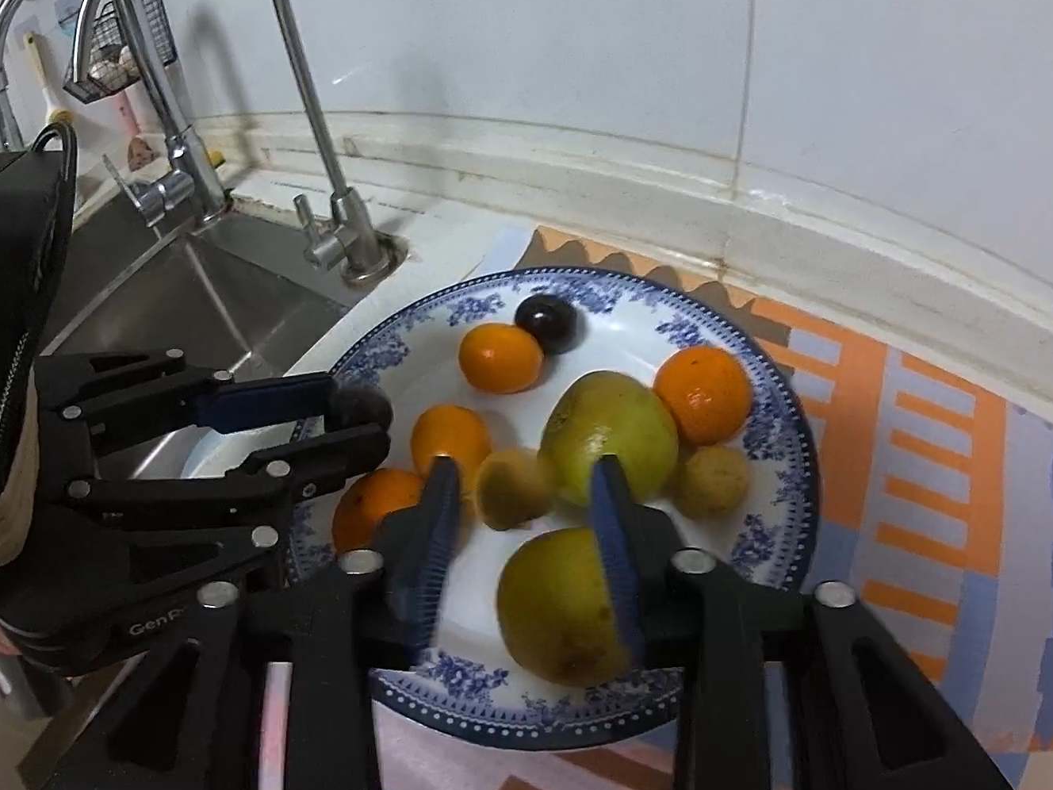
object width the pale round fruit ... 1.0 inches
the pear z-depth ... 4.4 inches
camera depth of the pale round fruit ... 6.1 inches
